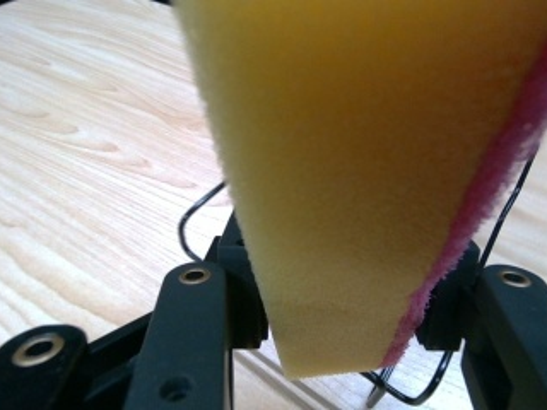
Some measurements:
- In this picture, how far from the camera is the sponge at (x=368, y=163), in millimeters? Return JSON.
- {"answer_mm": 37}
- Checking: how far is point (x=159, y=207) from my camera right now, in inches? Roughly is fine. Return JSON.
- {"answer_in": 11}
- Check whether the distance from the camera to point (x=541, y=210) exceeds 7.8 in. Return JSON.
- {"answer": true}
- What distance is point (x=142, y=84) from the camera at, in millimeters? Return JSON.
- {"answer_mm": 388}
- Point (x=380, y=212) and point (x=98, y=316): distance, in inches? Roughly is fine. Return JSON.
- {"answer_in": 9}
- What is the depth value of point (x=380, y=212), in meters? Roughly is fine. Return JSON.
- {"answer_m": 0.04}
